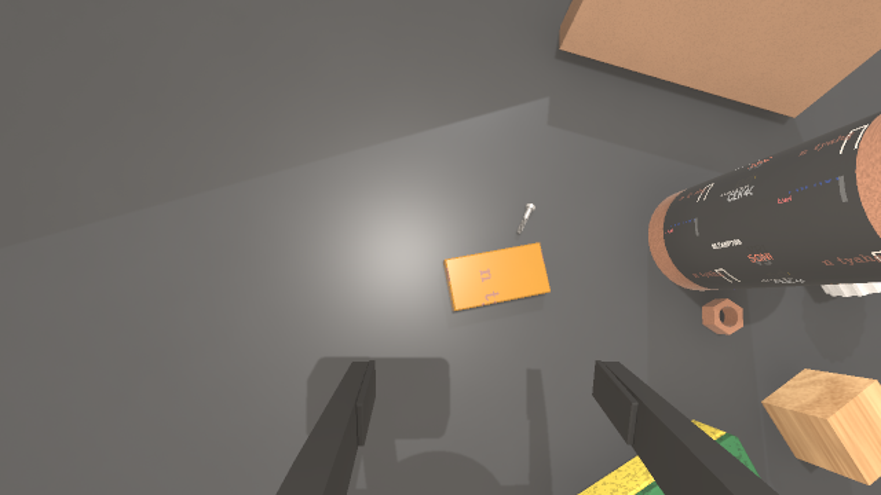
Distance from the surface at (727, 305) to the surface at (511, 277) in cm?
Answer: 13.9 centimeters
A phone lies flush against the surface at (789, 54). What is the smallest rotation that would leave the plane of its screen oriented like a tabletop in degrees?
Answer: 69°
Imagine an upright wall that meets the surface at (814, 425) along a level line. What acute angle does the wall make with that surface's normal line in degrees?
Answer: 90°
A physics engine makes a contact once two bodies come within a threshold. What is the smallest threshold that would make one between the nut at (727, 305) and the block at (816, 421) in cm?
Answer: 4.9 centimeters
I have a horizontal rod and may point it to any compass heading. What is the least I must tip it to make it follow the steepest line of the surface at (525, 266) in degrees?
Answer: 0°
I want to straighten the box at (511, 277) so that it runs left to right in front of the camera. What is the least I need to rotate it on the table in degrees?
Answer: 11°
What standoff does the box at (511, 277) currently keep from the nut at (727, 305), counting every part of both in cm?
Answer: 10.5 centimeters
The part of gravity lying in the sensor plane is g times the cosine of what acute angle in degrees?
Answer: 80°
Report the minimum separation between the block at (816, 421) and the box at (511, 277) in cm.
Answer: 15.5 centimeters
